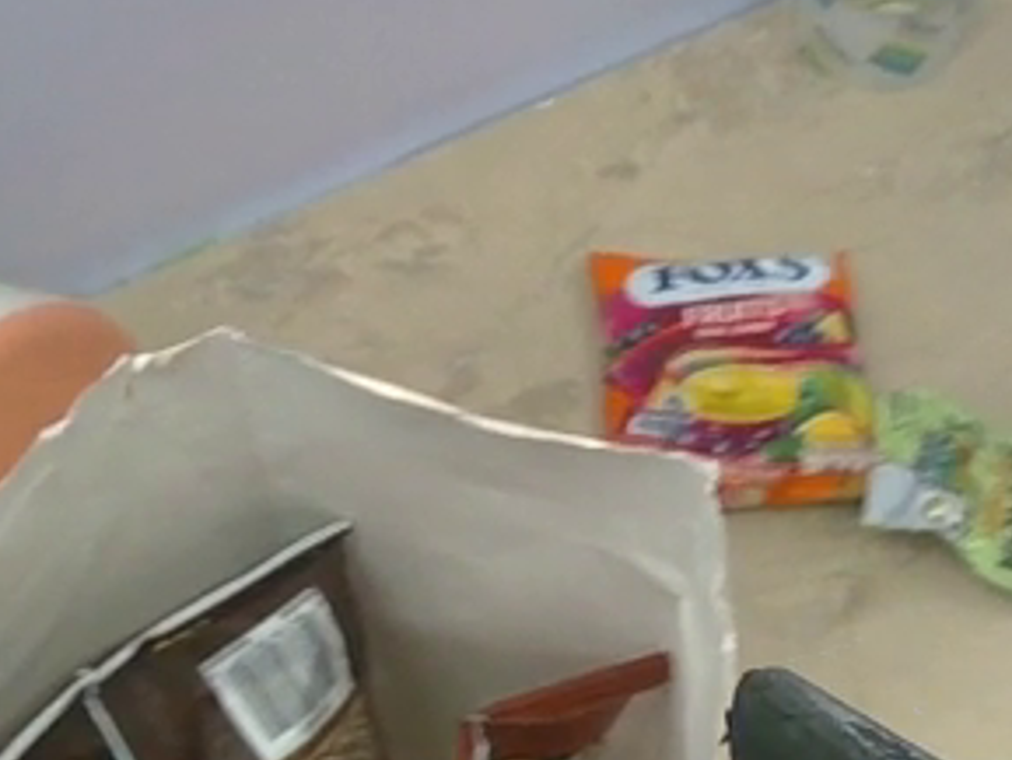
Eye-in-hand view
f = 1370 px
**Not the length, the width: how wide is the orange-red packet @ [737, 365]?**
0.122 m or so.

